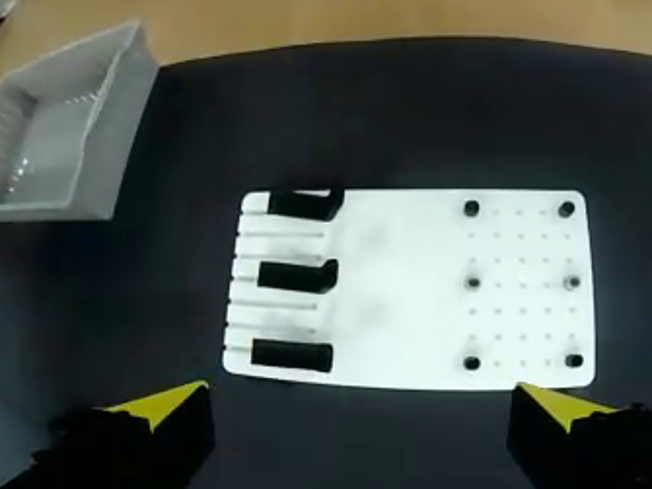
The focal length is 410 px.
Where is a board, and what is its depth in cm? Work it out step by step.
Position in the image: (413, 289)
Endpoints: (408, 189), (408, 388)
Apparent size = 388 - 189 = 199 px
Actual size: about 15.8 cm
Depth = focal length * actual size / apparent size = 410 * 15.8 / 199 = 32.6 cm
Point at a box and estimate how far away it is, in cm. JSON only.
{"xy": [55, 123], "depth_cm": 46.0}
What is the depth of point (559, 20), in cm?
127.5
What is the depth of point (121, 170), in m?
0.396
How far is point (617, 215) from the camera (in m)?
0.312
